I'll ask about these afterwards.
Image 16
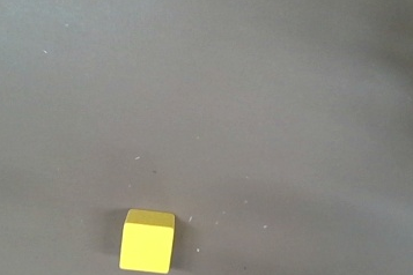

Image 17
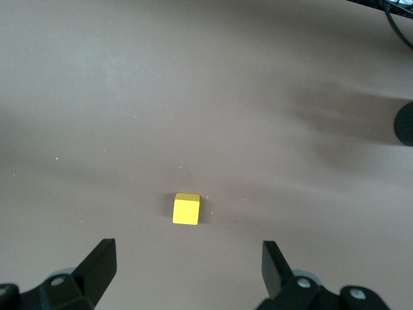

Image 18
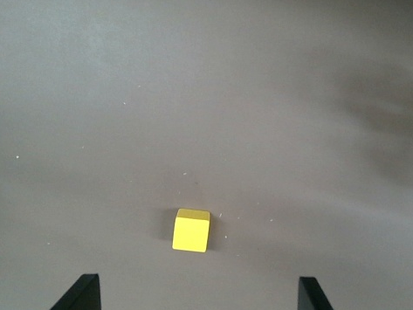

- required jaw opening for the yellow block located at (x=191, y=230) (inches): 2.0
